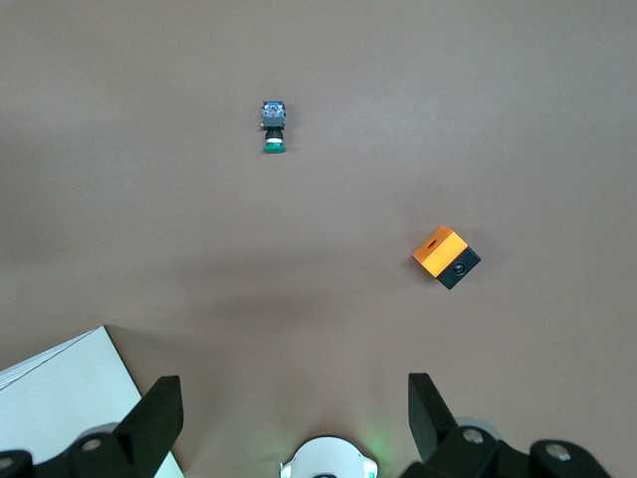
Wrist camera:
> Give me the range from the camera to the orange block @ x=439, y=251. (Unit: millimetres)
roughly 602 mm
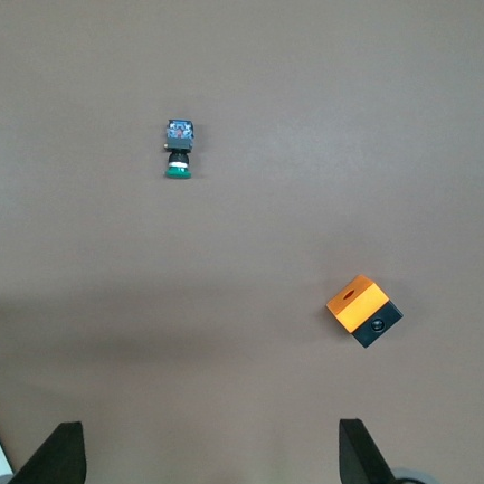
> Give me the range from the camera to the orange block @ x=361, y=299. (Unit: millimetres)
roughly 596 mm
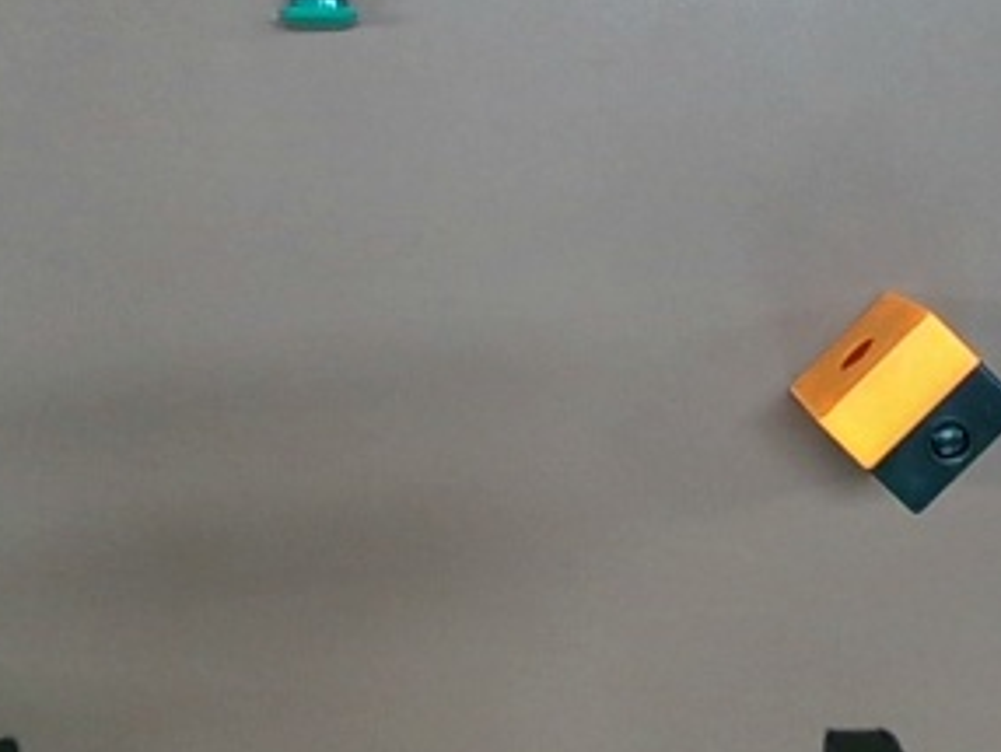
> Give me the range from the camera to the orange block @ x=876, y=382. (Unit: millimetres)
roughly 613 mm
